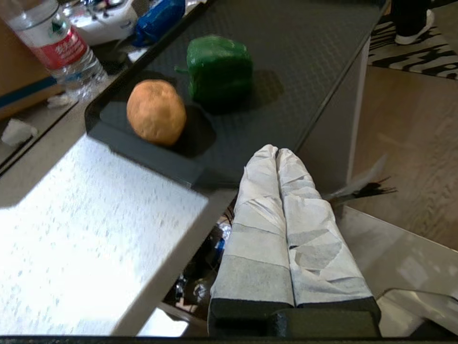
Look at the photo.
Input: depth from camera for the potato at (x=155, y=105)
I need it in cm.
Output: 32.3 cm
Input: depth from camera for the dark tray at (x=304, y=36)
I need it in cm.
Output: 43.8 cm
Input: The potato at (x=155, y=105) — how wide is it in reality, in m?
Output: 0.066 m
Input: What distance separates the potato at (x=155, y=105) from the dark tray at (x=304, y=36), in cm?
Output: 24.3 cm
